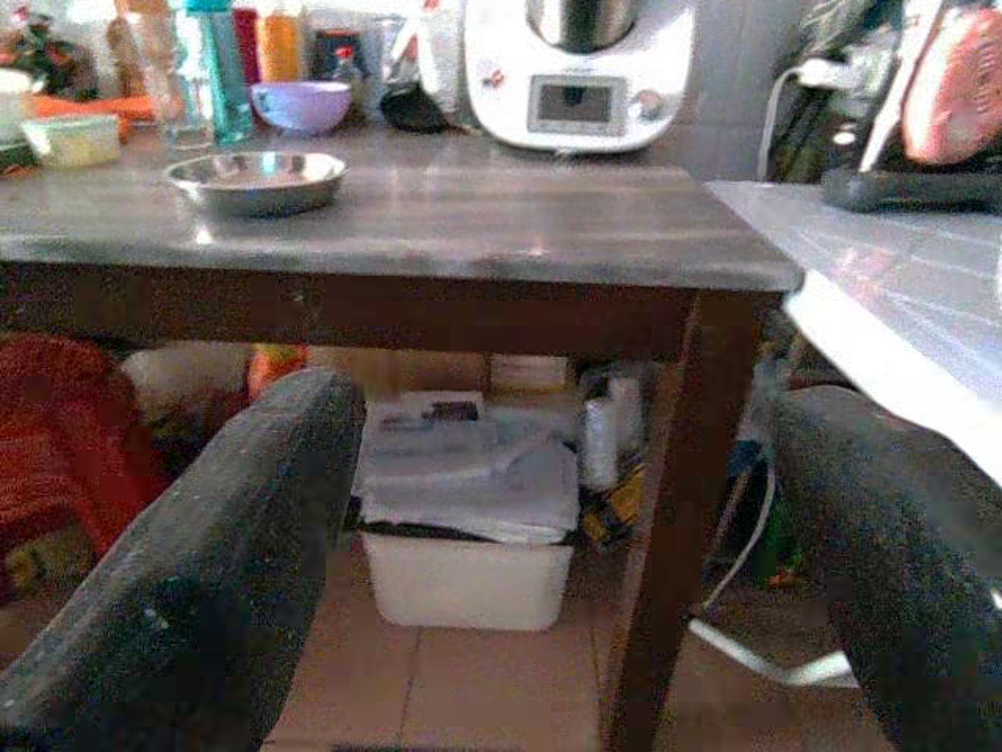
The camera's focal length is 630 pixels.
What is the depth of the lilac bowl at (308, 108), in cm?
84.0
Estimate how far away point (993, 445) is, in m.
0.30
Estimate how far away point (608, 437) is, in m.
1.04
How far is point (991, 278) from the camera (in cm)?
47.6
